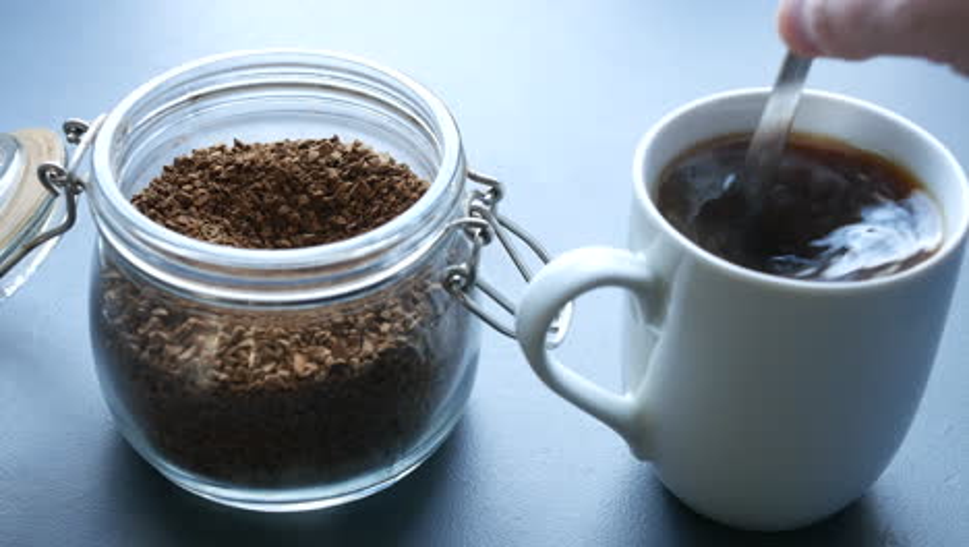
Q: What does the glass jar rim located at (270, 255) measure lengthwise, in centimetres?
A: ~8.8 cm
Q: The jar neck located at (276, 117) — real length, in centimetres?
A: ~10.0 cm
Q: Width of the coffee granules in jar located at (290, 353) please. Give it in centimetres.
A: ~9.2 cm
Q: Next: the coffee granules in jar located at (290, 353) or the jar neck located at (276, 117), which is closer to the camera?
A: The coffee granules in jar
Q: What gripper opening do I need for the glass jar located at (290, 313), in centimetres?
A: ~9.5 cm
